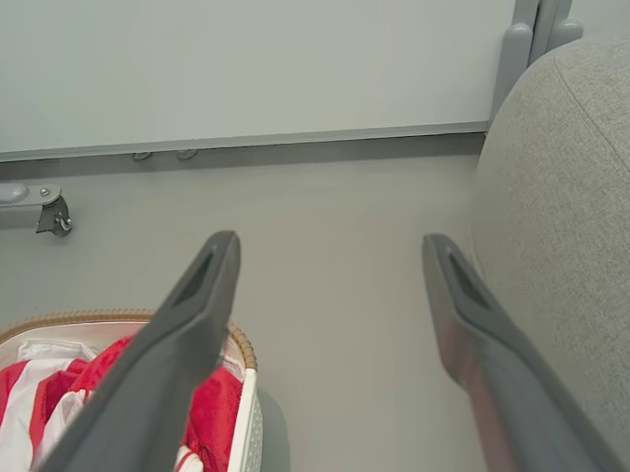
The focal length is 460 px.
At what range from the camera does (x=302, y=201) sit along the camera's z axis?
76.0 centimetres

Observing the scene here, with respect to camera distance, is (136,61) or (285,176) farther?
(285,176)

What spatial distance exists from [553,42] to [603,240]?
0.479 m

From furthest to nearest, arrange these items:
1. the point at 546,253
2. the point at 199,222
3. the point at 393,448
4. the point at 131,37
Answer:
the point at 199,222
the point at 131,37
the point at 393,448
the point at 546,253

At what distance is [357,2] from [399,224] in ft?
1.063

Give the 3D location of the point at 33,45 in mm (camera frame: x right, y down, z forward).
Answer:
(-427, -288, 662)

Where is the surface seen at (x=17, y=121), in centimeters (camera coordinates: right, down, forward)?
(-51.5, -19.7, 76.5)

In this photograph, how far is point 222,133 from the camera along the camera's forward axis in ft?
2.520

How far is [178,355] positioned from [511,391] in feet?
0.177

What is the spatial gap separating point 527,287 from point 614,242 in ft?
0.288

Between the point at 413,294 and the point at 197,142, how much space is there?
446 millimetres

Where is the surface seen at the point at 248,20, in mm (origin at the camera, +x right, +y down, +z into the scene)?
(-94, -305, 626)

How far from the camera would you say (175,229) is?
0.748 metres

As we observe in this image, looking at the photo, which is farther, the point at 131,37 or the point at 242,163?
the point at 242,163

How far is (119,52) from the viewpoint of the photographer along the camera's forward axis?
26.31 inches

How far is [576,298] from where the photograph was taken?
0.280 metres

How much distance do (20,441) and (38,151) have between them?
58.9 cm

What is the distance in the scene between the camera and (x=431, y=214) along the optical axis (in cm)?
71.0

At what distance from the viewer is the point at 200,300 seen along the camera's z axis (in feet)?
0.292

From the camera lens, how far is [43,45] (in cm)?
66.2

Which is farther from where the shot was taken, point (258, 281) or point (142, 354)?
point (258, 281)

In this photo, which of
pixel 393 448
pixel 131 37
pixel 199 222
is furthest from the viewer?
pixel 199 222

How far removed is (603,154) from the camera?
29.2 cm
